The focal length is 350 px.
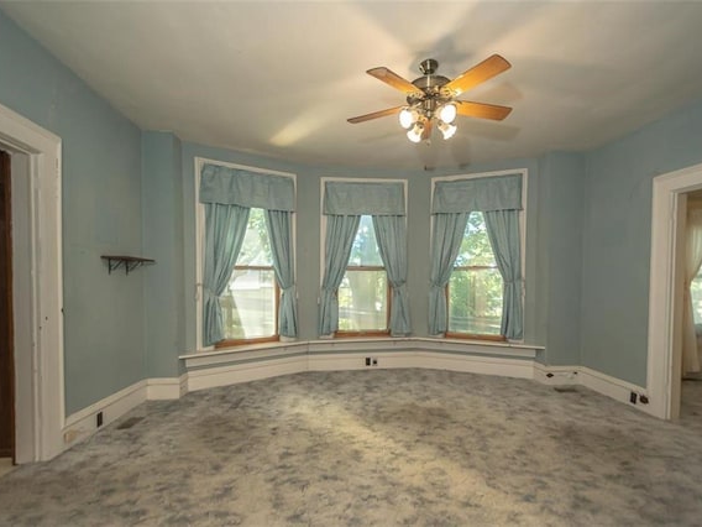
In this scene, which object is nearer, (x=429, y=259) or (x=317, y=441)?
(x=317, y=441)

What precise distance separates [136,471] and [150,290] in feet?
5.83

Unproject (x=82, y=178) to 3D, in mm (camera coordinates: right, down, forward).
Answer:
(-1986, -628, 2682)

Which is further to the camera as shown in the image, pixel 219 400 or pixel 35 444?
pixel 219 400

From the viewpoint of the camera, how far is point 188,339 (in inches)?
148

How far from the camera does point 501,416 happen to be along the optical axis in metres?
2.98

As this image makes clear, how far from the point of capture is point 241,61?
2.31 m

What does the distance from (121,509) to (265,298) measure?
2522 mm

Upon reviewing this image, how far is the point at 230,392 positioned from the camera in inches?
145

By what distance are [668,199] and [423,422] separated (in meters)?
2.88

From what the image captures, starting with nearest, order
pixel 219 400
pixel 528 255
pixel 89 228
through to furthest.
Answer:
pixel 89 228, pixel 219 400, pixel 528 255

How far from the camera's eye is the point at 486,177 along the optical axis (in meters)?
4.27

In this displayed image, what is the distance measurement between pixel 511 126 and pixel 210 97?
2642 millimetres

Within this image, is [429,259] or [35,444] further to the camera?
[429,259]

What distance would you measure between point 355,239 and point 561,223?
2.44m

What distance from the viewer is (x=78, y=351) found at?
2.63 m

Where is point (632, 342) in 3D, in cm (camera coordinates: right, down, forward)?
(273, 76, 324)

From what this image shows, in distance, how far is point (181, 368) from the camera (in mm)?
3625

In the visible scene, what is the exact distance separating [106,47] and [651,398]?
4.98m

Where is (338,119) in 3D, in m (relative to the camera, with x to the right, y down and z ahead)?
(-0.11, -1.29, 3.13)

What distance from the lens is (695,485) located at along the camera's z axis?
1991 millimetres

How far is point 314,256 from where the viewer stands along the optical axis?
445 cm

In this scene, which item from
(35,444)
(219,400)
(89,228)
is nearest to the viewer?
(35,444)
